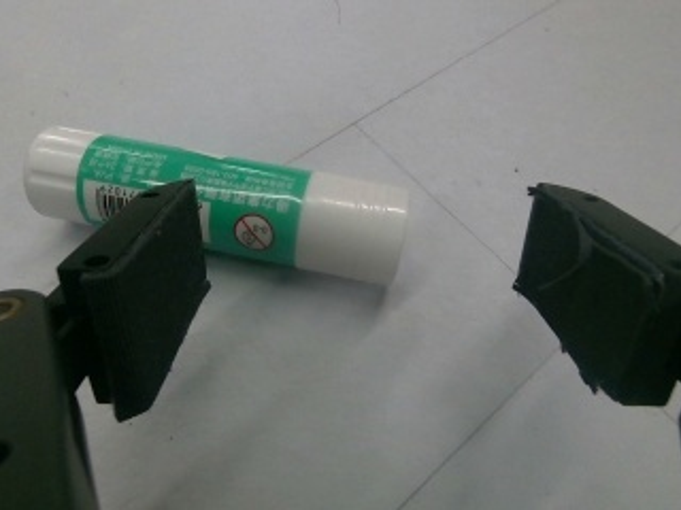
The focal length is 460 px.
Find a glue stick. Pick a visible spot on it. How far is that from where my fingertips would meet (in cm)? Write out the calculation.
Where the fingertips would meet: pixel (352, 235), depth ~ 10.8 cm
Glue stick: pixel (233, 202), depth ~ 11.3 cm
Forward = object depth - fingertip depth = 11.3 - 10.8 = 0.5 cm
Right of the fingertips ~ -2.9 cm
Down from the fingertips ~ -0.8 cm
Straight-line distance = sqrt(forward**2 + right**2 + down**2) = sqrt(0.5**2 + (-2.9)**2 + (-0.8)**2) = 3.0 cm
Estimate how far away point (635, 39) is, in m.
0.181
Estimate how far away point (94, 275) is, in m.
0.069
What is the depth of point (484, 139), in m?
0.155
